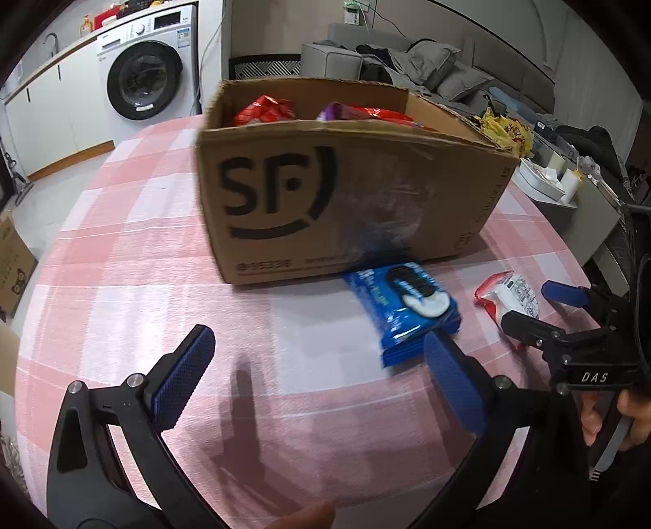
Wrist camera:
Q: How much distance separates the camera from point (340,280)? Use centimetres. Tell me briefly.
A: In this image, the depth of point (340,280) is roughly 21.9 cm.
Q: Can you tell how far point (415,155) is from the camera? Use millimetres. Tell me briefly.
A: The distance from the camera to point (415,155) is 140 mm.
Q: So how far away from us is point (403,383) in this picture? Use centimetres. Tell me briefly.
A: The depth of point (403,383) is 16.4 cm.
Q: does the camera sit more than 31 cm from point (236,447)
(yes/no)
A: No.
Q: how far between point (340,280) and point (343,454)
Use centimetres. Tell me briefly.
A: A straight line from point (340,280) to point (343,454) would be 14.4 cm long.
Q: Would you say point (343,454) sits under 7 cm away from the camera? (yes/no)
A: No.
